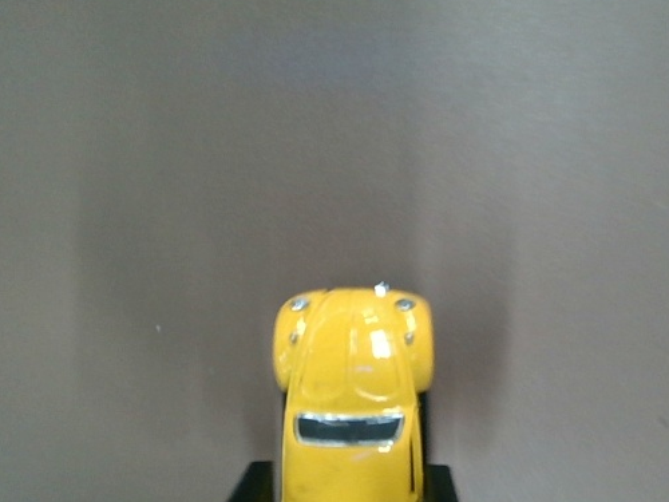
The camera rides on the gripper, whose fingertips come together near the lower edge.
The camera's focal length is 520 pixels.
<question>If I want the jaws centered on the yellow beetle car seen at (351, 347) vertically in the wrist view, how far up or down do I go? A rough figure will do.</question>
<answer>Roughly 5 cm up.</answer>
